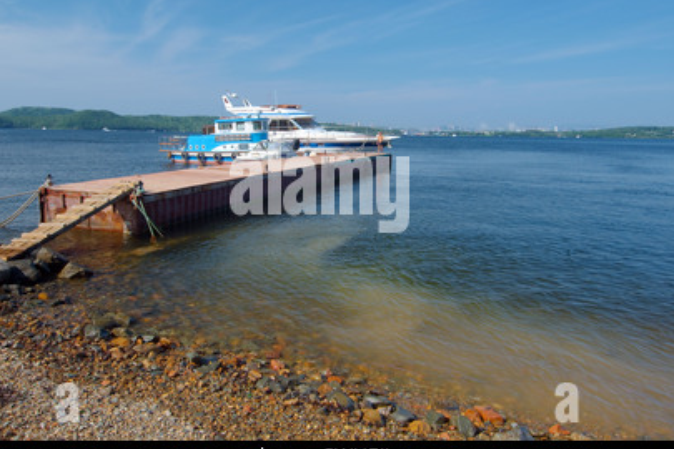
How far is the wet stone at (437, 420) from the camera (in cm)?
660.0
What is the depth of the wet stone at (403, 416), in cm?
661.3
